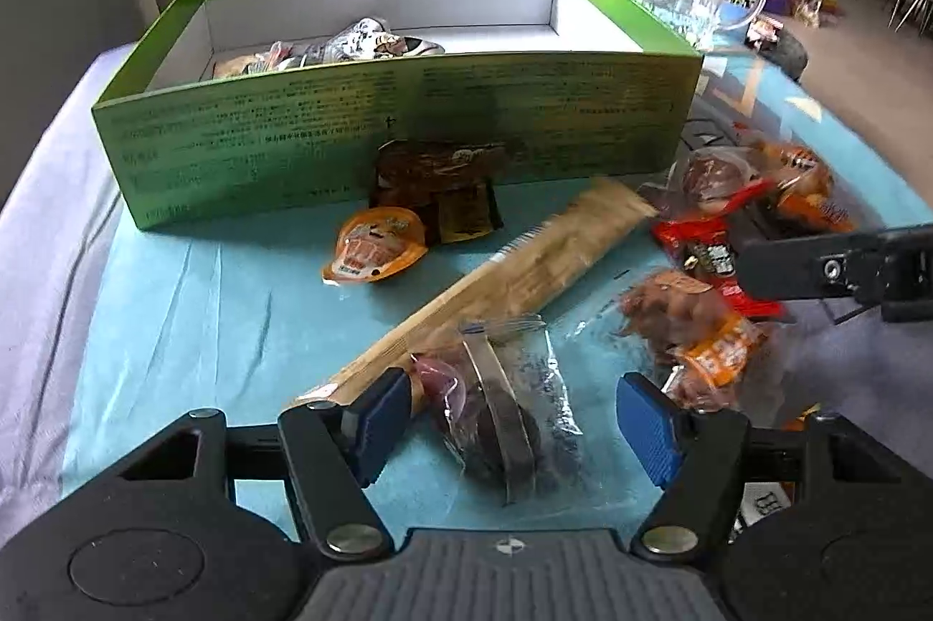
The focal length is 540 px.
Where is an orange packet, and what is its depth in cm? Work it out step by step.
Location: (381, 241)
Endpoints: (336, 248), (424, 239)
Size in the image = √((424 - 336)² + (248 - 239)²) = 88 px
Actual size ≈ 3.4 cm
Distance from the camera = focal length · actual size / size in the image = 540 · 3.4 / 88 = 20.9 cm
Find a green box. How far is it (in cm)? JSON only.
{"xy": [552, 66], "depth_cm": 21.5}
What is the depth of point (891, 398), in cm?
17.9
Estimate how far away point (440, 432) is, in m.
0.158
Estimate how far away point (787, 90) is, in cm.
37.9
